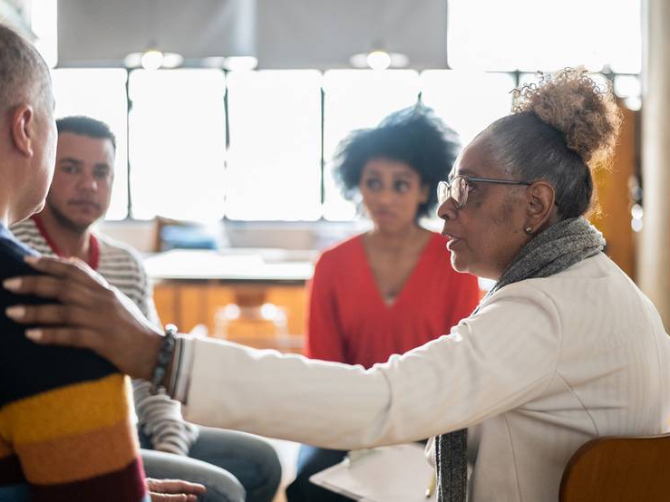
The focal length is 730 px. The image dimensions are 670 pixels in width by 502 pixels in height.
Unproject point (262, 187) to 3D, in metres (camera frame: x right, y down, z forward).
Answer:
(-0.84, -0.74, 8.36)

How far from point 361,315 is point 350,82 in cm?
626

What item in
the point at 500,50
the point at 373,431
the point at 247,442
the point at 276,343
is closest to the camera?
the point at 373,431

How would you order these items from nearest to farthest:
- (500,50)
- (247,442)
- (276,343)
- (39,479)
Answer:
(39,479), (247,442), (276,343), (500,50)

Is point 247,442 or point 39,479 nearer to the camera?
point 39,479

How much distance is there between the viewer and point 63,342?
796 millimetres

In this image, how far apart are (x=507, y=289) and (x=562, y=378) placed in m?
0.16

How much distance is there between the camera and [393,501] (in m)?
1.41

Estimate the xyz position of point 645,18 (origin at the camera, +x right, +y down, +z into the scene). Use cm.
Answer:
(308, -231, 726)

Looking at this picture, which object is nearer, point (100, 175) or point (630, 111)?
point (100, 175)

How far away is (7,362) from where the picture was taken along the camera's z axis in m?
0.78

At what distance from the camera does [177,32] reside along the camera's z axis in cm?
759

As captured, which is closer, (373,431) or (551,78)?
(373,431)

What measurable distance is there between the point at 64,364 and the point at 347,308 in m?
1.54

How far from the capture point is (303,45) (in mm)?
7914

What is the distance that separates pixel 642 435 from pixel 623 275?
10.5 inches

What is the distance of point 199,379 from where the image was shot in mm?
922

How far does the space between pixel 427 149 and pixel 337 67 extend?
572 centimetres

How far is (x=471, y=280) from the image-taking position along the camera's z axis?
227 cm

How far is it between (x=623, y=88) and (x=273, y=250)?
4.24 metres

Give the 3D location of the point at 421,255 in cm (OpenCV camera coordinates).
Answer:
(28, 1, 236)

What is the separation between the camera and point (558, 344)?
1.08 m

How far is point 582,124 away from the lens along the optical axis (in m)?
1.28
